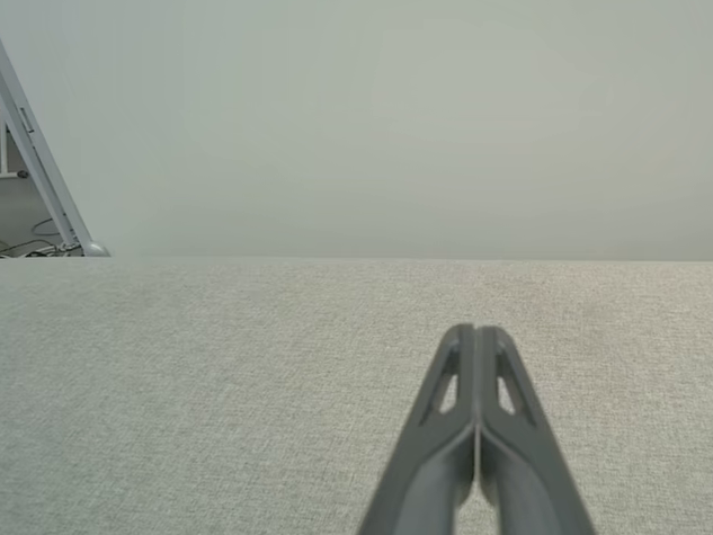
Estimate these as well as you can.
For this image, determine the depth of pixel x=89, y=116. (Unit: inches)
32.8 in
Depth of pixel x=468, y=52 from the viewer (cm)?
57.7 cm
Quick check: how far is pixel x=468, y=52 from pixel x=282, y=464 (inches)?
18.2 in
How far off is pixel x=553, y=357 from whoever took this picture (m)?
0.323 m
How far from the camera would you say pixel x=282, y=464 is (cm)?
28.7 cm
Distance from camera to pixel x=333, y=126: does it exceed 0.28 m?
yes
